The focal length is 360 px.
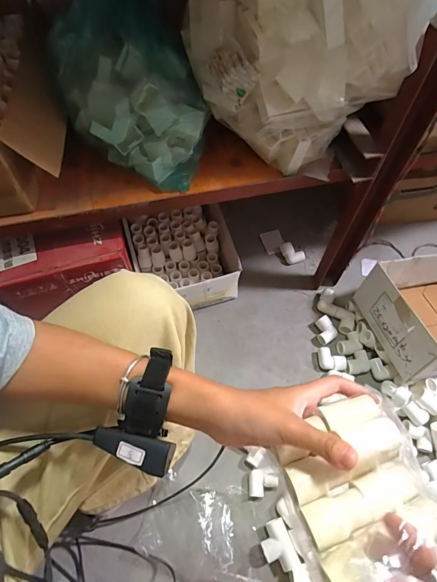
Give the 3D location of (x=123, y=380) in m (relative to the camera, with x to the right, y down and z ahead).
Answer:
(-0.080, 0.076, 0.300)

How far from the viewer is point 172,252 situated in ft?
2.732

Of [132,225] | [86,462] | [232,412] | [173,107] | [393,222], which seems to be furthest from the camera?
[393,222]

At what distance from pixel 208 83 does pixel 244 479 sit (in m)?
0.679

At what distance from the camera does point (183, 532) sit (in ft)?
2.080

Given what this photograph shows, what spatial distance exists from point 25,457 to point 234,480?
18.10 inches

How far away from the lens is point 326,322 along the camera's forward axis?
31.72 inches

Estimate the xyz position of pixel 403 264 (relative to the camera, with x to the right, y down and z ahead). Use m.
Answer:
(0.398, -0.058, 0.762)

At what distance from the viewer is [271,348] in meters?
0.804

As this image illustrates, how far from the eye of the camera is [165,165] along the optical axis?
0.549m

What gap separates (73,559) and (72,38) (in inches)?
33.14

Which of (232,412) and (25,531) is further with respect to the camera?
(25,531)

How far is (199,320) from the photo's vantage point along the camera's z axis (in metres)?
0.828

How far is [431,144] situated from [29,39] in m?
0.688

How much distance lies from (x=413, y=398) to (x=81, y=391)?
2.153 ft

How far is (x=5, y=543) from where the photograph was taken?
0.349 m

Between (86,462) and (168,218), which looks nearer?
(86,462)

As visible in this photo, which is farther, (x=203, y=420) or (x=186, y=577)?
(x=186, y=577)

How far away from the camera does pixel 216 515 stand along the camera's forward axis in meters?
0.640

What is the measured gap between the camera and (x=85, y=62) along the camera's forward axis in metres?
0.523

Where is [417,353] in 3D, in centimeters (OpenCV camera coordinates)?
(36.8, 11.5, 65.6)

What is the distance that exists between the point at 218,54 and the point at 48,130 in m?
0.253

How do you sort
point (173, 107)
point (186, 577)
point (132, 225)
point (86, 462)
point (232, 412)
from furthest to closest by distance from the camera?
point (132, 225) > point (186, 577) > point (173, 107) > point (86, 462) > point (232, 412)
